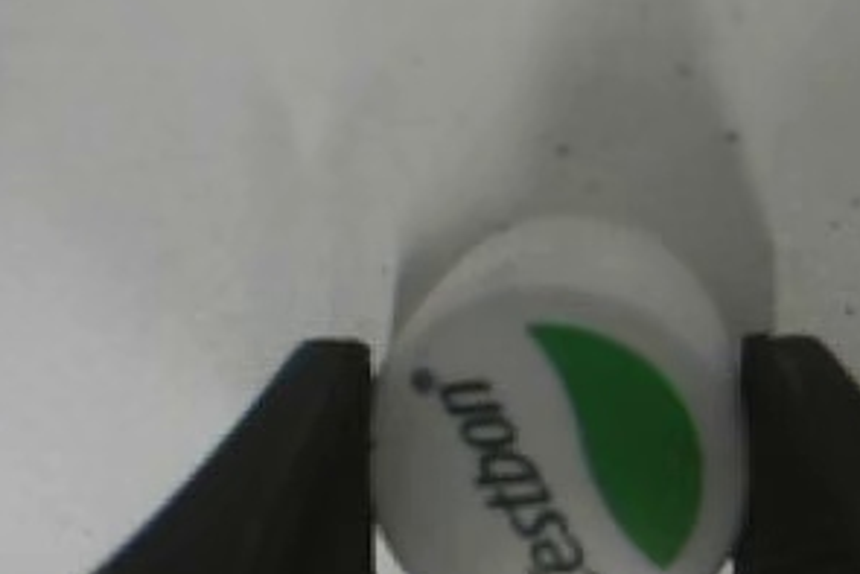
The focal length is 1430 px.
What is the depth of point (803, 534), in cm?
9.7
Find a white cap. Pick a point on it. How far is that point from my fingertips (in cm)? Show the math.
Where the fingertips would meet: pixel (562, 442), depth ≈ 12.1 cm
White cap: pixel (561, 473), depth ≈ 10.9 cm
Ahead = object depth - fingertip depth = 10.9 - 12.1 = -1.2 cm
Right of the fingertips ≈ 0.0 cm
Down from the fingertips ≈ 0.0 cm
Straight-line distance = √(ahead² + right² + down²) = √((-1.2)² + 0.0² + 0.0²) = 1.2 cm
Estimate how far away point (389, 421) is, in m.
0.111
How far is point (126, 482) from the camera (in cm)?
13.1
